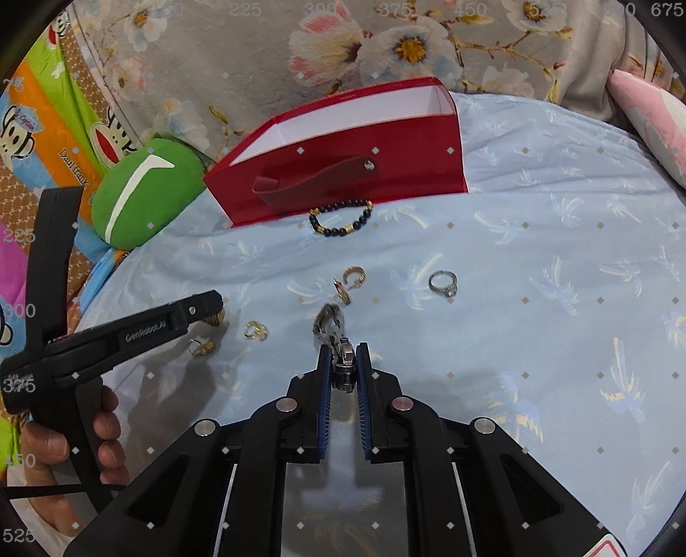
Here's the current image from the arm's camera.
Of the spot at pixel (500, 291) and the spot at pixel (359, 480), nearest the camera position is the spot at pixel (359, 480).
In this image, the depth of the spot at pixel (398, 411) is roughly 7.1 centimeters.
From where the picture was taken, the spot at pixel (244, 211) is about 34.3 centimeters away.
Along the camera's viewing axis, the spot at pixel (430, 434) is 6.1 centimeters out.
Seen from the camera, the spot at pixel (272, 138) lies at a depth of 44.5 centimeters.
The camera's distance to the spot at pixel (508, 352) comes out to 13.0 centimeters.
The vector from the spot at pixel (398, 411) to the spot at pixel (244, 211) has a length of 34.4 centimeters.
